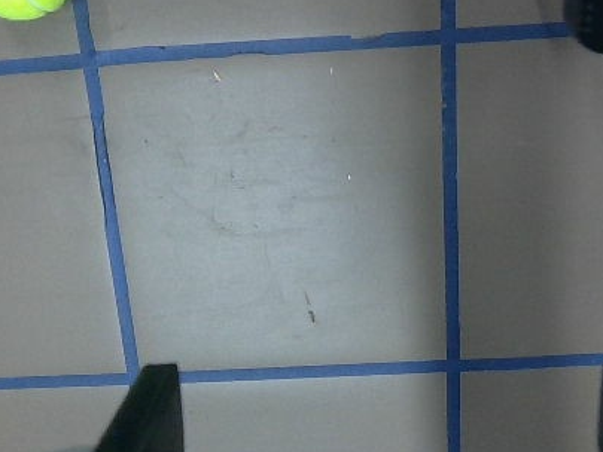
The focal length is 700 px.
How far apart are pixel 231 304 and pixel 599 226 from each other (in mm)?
270

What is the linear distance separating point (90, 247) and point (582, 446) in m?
0.40

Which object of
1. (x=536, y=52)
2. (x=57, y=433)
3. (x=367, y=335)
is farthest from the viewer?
(x=57, y=433)

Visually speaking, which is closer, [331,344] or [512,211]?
[512,211]

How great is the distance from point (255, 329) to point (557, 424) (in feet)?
0.80

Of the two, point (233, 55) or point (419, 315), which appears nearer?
point (233, 55)

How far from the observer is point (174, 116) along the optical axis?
1.583ft

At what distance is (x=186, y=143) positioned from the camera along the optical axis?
1.598 feet

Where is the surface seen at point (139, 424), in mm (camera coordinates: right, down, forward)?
(-27, 34, 121)

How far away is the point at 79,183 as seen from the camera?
502 mm

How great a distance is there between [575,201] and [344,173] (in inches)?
6.39

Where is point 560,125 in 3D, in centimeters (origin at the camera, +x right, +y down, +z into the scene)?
(17.6, -6.8, 46.2)

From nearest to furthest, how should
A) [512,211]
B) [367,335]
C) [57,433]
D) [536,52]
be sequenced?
[536,52]
[512,211]
[367,335]
[57,433]

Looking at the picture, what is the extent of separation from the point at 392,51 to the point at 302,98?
6.8 centimetres

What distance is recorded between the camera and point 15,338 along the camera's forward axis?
0.54 meters

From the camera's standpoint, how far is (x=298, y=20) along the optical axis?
17.95 inches

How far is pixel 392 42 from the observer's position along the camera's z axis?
45.5cm

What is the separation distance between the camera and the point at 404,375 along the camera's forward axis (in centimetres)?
52.6

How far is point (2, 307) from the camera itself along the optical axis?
536 mm

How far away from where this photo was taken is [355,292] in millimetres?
510

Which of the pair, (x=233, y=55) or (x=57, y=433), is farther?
(x=57, y=433)

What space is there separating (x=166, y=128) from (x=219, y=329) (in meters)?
0.15

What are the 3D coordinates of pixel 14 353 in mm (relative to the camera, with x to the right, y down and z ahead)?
(-218, 97, 546)
